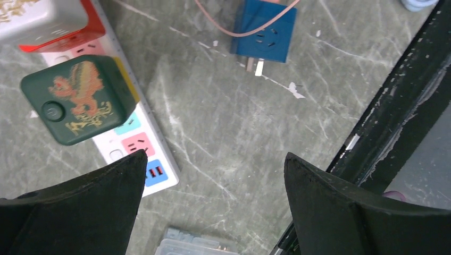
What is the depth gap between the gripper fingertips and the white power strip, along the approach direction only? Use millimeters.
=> 92
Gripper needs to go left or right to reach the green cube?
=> left
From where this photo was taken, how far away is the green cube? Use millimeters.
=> 163
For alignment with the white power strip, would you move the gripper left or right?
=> left
